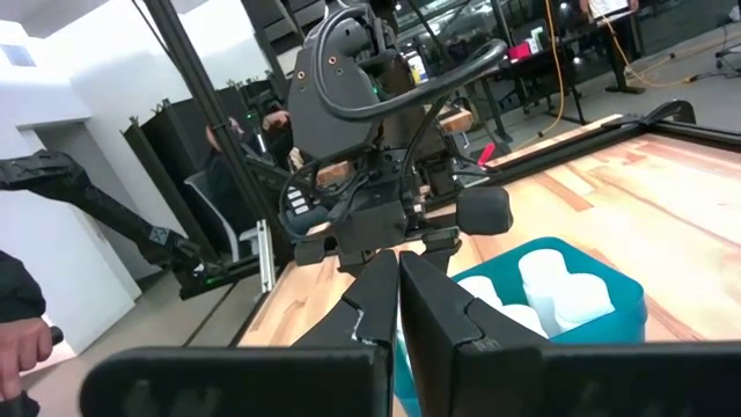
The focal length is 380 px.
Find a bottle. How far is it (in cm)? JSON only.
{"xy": [582, 302], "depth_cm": 25.6}
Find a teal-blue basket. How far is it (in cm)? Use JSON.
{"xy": [618, 328], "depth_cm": 25.0}
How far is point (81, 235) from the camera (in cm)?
361.2
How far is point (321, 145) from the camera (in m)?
0.246
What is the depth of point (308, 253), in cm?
33.5
